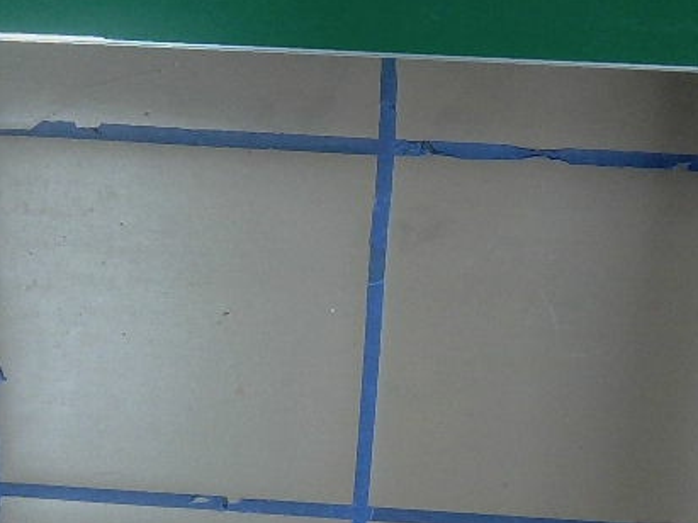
Can you see whether point (688, 36) or point (444, 92) is farther from the camera? Tell me briefly.
Answer: That's point (444, 92).
What's the distance to point (38, 442) from the camera position? Tell me briefly.
Answer: I'd estimate 0.509 m.
How far does point (24, 325) lie from the point of view of this shot? Tell me briefly.
Answer: The depth is 0.496 m.
How far away does point (627, 471) sit from the point where this was shot? Tell me briefly.
Answer: It's roughly 0.510 m from the lens.
